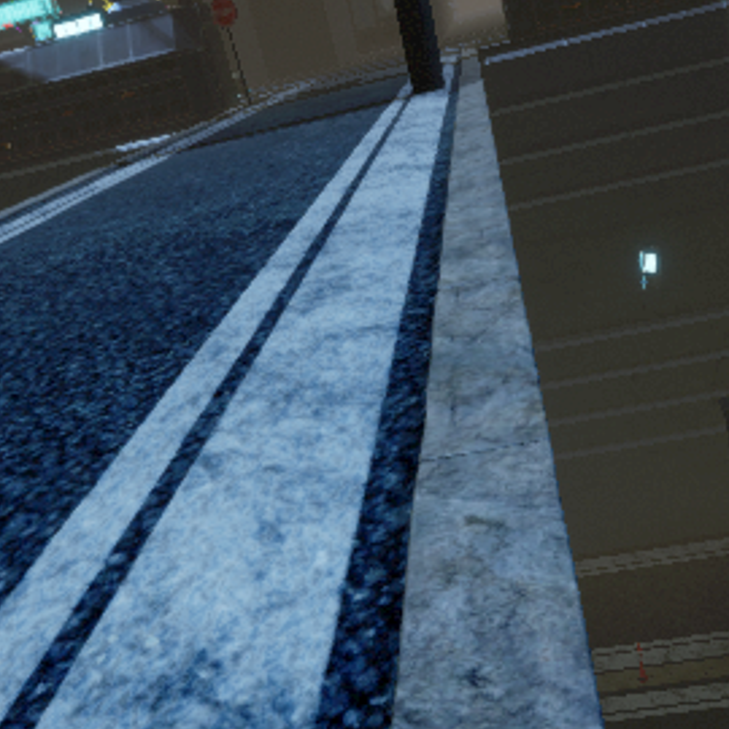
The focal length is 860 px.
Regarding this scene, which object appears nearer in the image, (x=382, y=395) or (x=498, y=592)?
(x=498, y=592)

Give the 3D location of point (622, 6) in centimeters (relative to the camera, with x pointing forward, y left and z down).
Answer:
(1755, -504, -675)

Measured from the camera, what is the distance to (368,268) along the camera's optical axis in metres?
3.59

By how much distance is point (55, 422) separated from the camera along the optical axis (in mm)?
2702

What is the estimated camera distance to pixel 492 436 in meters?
1.83

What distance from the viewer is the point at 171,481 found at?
2072mm

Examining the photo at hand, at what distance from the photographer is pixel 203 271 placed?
4.29 meters

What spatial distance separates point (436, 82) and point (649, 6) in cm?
932

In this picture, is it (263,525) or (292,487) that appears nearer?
(263,525)

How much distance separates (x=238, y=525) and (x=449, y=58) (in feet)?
57.2

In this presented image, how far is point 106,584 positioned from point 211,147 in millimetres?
9909

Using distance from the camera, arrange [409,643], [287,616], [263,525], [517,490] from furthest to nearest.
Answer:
[263,525]
[517,490]
[287,616]
[409,643]

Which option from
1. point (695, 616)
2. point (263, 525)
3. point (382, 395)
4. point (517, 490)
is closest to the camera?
point (517, 490)

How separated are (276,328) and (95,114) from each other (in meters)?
17.7

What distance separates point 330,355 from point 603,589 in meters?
19.2

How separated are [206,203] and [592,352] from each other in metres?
14.4

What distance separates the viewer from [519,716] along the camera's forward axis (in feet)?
3.42

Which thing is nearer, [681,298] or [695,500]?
[681,298]

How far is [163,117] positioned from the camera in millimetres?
19206

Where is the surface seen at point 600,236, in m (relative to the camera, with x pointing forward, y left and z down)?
(18.74, -5.10, -2.63)

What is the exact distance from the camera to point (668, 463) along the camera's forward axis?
66.2ft

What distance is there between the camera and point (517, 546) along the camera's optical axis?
55.5 inches

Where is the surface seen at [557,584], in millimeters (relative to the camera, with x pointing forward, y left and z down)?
(1284, -301, 344)
